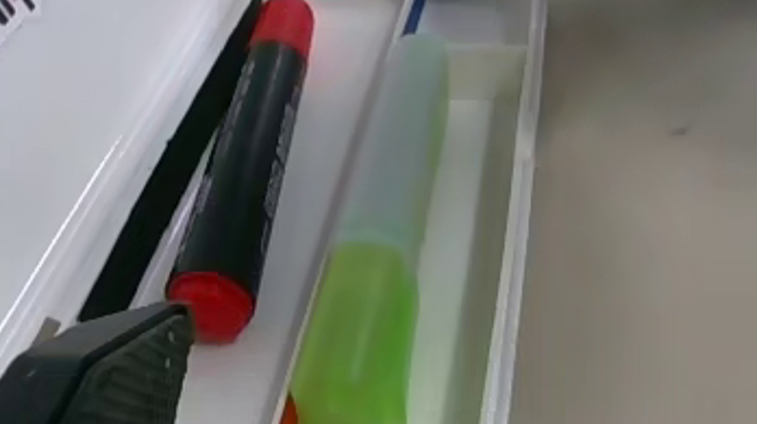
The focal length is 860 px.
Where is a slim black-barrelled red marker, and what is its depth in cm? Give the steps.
Position in the image: (240, 179)
Edges: (211, 157), (281, 180)
Size in the image = √((281 − 211)² + (180 − 157)²) = 74 px
True size ≈ 1.7 cm
Depth = focal length × true size / size in the image = 860 × 1.7 / 74 = 19.8 cm
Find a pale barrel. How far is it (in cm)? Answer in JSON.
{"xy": [373, 285], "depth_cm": 16.8}
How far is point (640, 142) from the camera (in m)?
0.220
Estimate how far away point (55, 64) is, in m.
0.183
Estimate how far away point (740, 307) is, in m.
0.180
